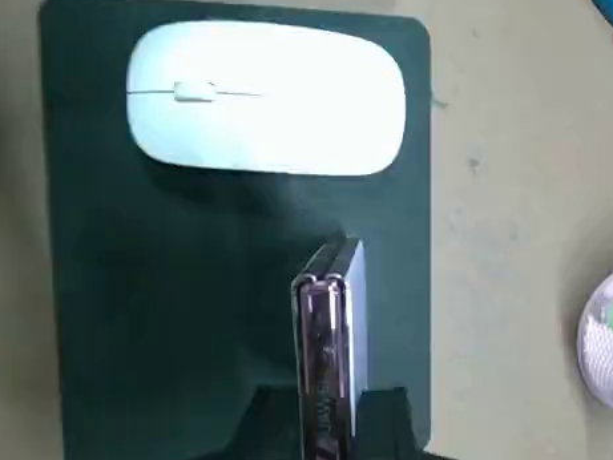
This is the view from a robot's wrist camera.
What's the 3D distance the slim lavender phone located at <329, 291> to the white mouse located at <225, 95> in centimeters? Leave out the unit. 12.1
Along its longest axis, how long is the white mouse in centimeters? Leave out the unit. 11.4
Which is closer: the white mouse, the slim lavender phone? slim lavender phone
